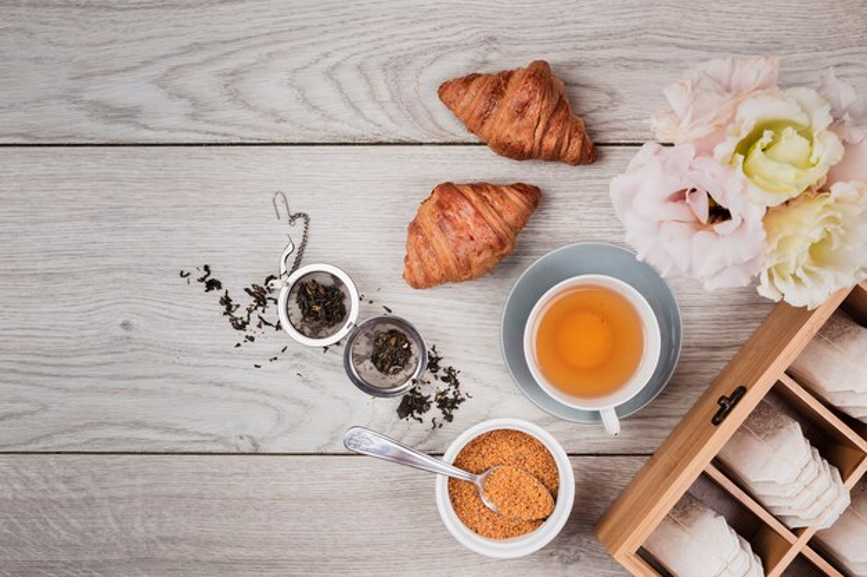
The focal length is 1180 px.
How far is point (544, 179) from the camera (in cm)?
81.9
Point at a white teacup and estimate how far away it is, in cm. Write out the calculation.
Position in the image: (626, 386)
Opposite edges: (576, 277), (619, 431)
Apparent span = √((619 − 576)² + (431 − 277)²) = 160 px
Physical span ≈ 10.5 cm
Distance from the camera = focal length × physical span ÷ apparent span = 1180 × 10.5 ÷ 160 = 77.4 cm
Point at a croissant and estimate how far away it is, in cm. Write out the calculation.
Position in the image: (521, 114)
Opposite edges: (443, 83), (594, 147)
Apparent span = √((594 − 443)² + (147 − 83)²) = 164 px
Physical span ≈ 10.9 cm
Distance from the camera = focal length × physical span ÷ apparent span = 1180 × 10.9 ÷ 164 = 78.4 cm
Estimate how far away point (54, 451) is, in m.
0.844
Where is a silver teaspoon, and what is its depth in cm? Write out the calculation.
Position in the image: (414, 460)
Opposite edges: (345, 433), (549, 494)
Apparent span = √((549 − 345)² + (494 − 433)²) = 213 px
Physical span ≈ 14.4 cm
Distance from the camera = focal length × physical span ÷ apparent span = 1180 × 14.4 ÷ 213 = 79.8 cm
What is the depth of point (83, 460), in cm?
84.4
